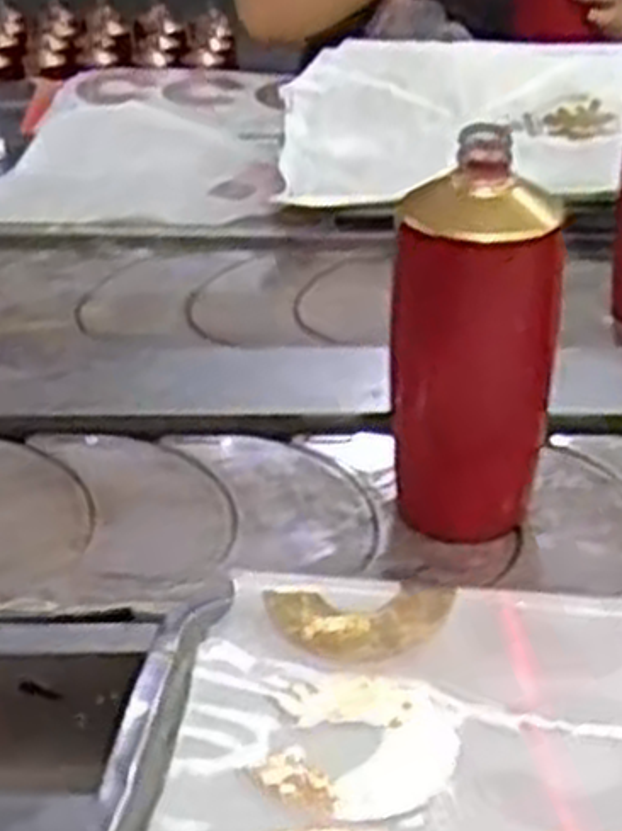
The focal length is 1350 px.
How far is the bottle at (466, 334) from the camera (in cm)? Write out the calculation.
Endpoints: (488, 123), (460, 544)
Actual size ≈ 21.4 cm
Size in the image = √((488 − 460)² + (544 − 123)²) = 422 px
Depth = focal length × actual size / size in the image = 1350 × 21.4 / 422 = 68.5 cm
